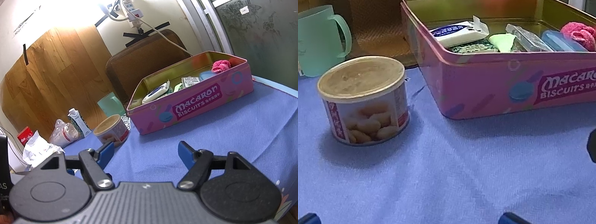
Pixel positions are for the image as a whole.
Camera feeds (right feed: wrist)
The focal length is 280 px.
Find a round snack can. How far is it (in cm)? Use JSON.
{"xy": [365, 100], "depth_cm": 22.3}
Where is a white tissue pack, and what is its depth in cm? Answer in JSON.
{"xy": [460, 33], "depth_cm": 35.5}
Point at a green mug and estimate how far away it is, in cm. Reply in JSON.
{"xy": [318, 39], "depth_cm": 36.9}
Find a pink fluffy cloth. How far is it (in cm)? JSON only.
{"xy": [580, 36], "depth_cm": 34.5}
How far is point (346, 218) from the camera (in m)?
0.192
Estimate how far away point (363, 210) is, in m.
0.197
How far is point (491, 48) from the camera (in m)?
0.340
